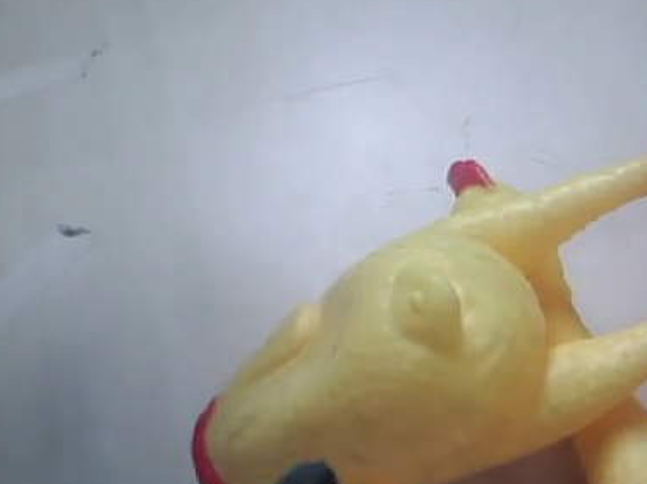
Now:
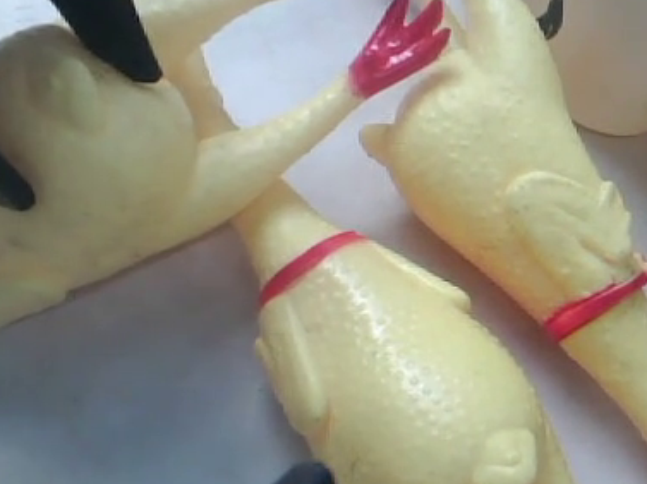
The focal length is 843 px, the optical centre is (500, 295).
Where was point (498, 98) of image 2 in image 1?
out of view
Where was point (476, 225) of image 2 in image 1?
out of view
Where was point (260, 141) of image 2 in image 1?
[615, 354]
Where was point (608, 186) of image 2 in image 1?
out of view
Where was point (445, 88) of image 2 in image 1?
out of view
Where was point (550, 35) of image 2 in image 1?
out of view
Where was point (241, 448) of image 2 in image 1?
out of view
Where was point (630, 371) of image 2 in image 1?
out of view
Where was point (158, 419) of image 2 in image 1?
out of view
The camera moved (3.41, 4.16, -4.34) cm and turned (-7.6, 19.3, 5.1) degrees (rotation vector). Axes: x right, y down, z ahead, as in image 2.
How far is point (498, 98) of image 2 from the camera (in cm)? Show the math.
Same point in image 1: out of view, so can't triangulate
Depth by eye ≈ 32.6 cm
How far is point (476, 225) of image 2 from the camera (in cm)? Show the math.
Same point in image 1: out of view, so can't triangulate
Depth by eye ≈ 33.7 cm
